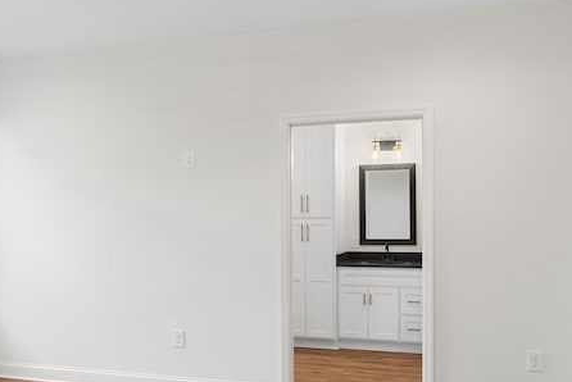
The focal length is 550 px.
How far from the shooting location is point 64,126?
431 cm

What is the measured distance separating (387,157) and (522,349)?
2969 mm

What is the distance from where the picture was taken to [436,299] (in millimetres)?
3549

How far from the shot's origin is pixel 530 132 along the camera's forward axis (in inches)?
136

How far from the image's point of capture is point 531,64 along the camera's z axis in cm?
347

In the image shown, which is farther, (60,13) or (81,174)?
(81,174)

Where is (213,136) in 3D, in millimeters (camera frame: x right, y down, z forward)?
(-529, -395, 3978)

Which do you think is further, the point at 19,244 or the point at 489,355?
the point at 19,244

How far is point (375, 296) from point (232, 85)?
2553mm

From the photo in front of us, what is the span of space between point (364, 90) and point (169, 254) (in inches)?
72.0

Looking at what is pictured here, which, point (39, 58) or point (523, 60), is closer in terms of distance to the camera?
point (523, 60)

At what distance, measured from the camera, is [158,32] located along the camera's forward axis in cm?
391

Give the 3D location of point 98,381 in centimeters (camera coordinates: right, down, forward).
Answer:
(-145, 147, 412)

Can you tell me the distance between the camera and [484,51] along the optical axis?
3.55m

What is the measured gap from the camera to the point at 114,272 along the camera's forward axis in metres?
4.14

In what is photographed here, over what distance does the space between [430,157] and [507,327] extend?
1.16 m

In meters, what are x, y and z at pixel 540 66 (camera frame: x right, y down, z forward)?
(1.55, -0.76, 3.46)

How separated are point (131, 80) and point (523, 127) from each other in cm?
277

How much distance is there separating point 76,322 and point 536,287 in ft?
10.8

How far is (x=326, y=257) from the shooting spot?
17.7 ft

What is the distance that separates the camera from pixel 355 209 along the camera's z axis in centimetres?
609
